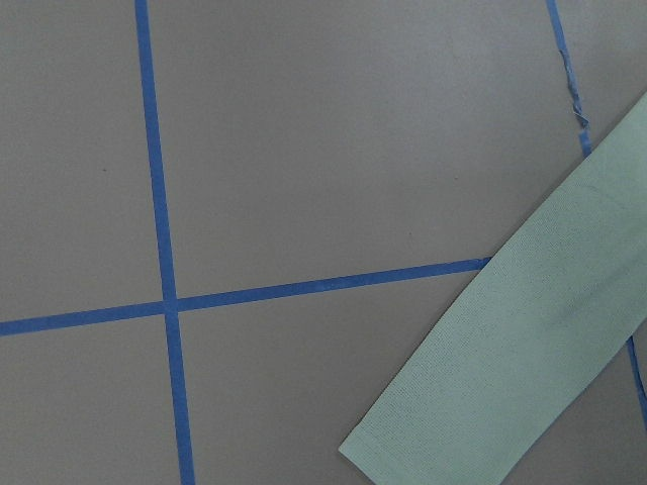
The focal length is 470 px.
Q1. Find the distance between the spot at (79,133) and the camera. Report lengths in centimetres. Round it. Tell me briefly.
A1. I'd estimate 37 cm.

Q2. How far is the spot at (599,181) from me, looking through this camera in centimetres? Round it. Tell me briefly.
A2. Close to 45 cm.

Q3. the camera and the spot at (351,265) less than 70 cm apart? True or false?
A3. true

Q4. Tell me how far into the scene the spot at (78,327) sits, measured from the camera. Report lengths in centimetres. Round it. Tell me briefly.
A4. Roughly 35 cm.

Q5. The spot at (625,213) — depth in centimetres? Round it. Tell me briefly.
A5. I'd estimate 45 cm.

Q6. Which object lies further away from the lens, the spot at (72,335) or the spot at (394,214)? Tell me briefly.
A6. It's the spot at (394,214).

